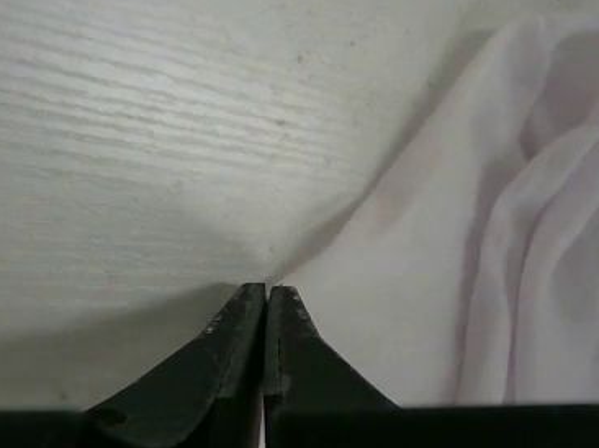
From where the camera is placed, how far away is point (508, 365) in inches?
7.57

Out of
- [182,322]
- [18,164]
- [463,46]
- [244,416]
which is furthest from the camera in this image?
[463,46]

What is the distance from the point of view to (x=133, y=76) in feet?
0.453

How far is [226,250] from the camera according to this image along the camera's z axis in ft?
0.501

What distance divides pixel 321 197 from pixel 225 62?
4.2 centimetres

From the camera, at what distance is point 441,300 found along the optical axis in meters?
0.185

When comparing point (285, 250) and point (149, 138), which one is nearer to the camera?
point (149, 138)

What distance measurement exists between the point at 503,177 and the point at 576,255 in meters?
0.041

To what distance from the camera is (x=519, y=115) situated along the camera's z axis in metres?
0.194

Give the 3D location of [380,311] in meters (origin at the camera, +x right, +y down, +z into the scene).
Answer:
(0.022, 0.024, 0.174)

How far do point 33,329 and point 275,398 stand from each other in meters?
0.072

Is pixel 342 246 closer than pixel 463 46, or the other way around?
pixel 342 246

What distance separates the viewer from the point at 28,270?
0.130m

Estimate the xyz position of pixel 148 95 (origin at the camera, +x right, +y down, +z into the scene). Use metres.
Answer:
(-0.033, -0.028, 0.140)

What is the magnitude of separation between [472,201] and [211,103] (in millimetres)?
84

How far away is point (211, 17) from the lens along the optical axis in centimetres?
14.6

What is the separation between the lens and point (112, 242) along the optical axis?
138mm

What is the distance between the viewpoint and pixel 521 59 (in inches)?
7.54

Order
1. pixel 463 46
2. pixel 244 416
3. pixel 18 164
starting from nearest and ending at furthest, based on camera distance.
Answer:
pixel 244 416 → pixel 18 164 → pixel 463 46

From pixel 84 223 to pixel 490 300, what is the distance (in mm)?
117

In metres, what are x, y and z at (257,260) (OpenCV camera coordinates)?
(-0.010, 0.009, 0.157)

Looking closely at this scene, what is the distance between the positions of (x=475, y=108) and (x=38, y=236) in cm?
12.3

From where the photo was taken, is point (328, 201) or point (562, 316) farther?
point (562, 316)
